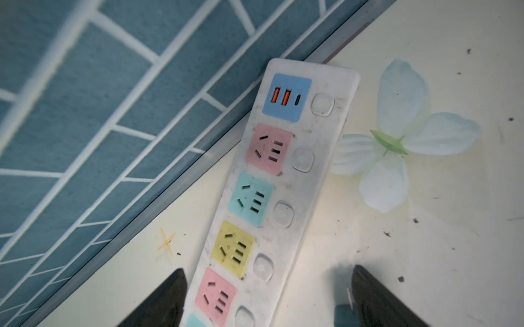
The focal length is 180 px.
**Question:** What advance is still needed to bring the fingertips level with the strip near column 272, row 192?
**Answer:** About 66mm along the axis.

